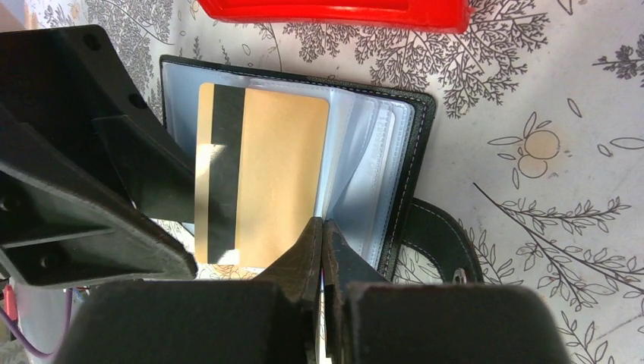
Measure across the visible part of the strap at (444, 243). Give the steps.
True size ~ 1.8 cm
Edge pixels: (430, 260), (459, 226)
Size in pixels = sqrt((459 - 430)**2 + (260 - 226)**2) = 45 px
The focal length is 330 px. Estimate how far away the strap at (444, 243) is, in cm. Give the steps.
Distance = focal length * true size / size in pixels = 330 * 1.8 / 45 = 13.2 cm
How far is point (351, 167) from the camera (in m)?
0.14
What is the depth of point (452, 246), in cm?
12.7
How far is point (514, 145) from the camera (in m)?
0.11
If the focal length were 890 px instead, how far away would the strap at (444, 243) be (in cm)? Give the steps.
Distance = focal length * true size / size in pixels = 890 * 1.8 / 45 = 35.6 cm
